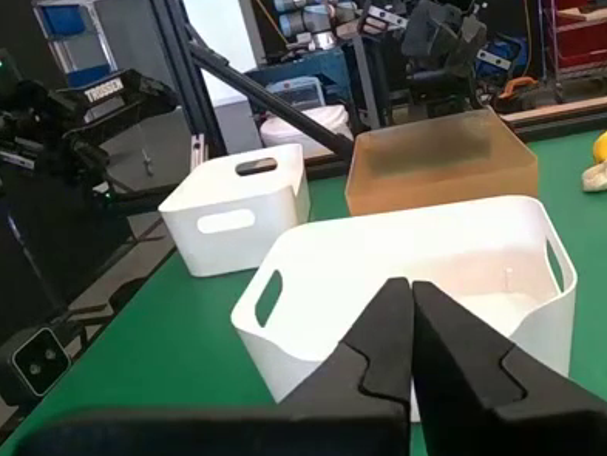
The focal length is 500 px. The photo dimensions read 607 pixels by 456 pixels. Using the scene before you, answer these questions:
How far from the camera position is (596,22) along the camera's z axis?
2721mm

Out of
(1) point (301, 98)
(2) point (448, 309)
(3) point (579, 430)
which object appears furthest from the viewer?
(1) point (301, 98)

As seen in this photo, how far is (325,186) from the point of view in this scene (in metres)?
0.740

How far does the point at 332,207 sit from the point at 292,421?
0.620 m

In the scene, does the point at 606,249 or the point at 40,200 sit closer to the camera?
the point at 606,249

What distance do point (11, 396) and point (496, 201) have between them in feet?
1.316

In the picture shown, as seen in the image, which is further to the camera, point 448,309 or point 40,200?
point 40,200

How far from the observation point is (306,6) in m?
2.835

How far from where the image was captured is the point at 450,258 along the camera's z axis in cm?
37.6

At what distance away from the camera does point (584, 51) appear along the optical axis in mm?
3275

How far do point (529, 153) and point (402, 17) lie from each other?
0.200 meters

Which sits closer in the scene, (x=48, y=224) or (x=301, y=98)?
(x=48, y=224)

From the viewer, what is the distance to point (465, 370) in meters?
0.066

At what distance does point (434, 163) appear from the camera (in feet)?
2.251

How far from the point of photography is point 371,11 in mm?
519

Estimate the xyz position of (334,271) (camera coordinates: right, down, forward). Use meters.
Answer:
(0.026, 0.034, 0.402)

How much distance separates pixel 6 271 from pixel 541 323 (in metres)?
2.574

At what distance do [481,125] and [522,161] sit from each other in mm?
200

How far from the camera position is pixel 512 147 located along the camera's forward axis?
1.709 feet

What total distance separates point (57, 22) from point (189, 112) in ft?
10.155

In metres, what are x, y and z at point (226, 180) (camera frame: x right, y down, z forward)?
(-0.097, -0.063, 0.665)

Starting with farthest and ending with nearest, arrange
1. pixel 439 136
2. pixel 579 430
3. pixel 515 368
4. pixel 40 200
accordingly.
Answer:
pixel 40 200
pixel 439 136
pixel 515 368
pixel 579 430

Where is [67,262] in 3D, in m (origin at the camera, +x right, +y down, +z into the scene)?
(-1.162, 0.165, 2.658)
